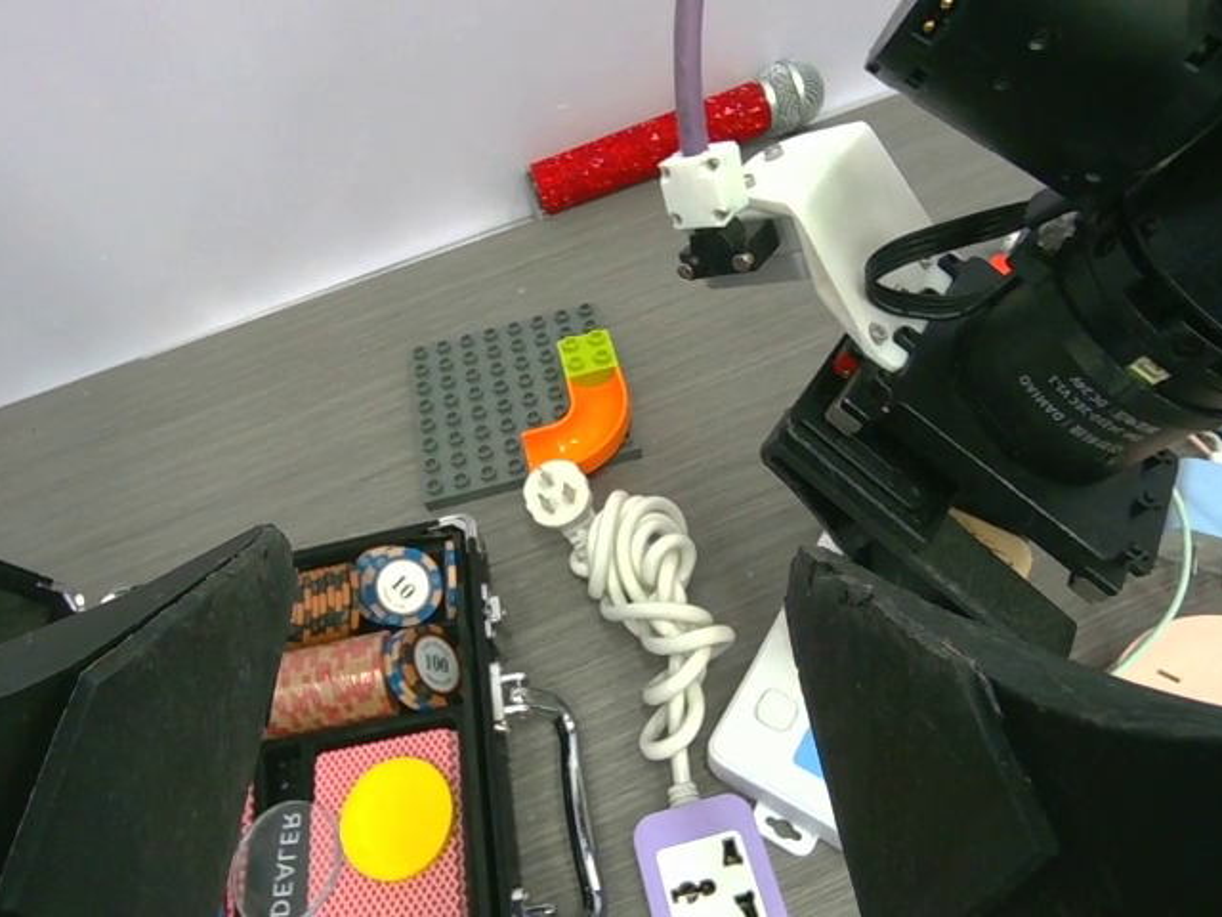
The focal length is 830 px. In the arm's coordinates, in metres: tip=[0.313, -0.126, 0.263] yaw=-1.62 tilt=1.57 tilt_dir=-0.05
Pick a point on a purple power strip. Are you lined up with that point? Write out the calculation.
Purple power strip: pixel (716, 816)
Going straight down, the gripper lands at: (648, 871)
Offset right in the image ≈ 0.029 m
Offset up in the image ≈ 0.018 m
Image right, in the arm's axes = (cos(yaw), sin(yaw)) = (cos(-1.62), sin(-1.62)) = (-0.049, -0.999)
Image up, in the arm's axes = (-sin(yaw), cos(yaw)) = (0.999, -0.049)
Move = offset right × image right + offset up × image up = 0.029 × (-0.049, -0.999) + 0.018 × (0.999, -0.049) = (0.017, -0.030) m
Target = tip + move = (0.313, -0.126) + (0.017, -0.030) = (0.330, -0.156) m
Length of the move = √(0.017² + (-0.030)²) = 0.034 m
Lined up (within 0.02 m)? 0.034 ≥ 0.02, so no
